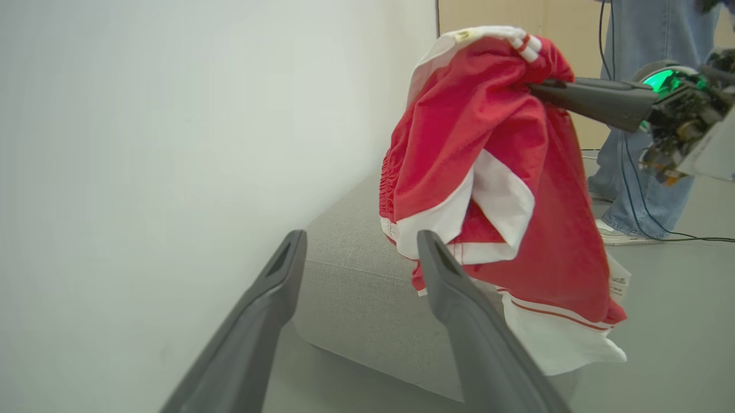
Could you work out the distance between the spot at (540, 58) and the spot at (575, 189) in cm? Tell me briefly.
roughly 11.4 cm
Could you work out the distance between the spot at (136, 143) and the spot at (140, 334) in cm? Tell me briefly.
roughly 39.9 cm
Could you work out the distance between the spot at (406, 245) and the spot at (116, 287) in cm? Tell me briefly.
roughly 62.5 cm
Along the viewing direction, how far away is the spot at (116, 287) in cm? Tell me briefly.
The camera is 53.4 cm from the spot at (116, 287).
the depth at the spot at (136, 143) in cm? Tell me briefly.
Somewhere near 53.4 cm.
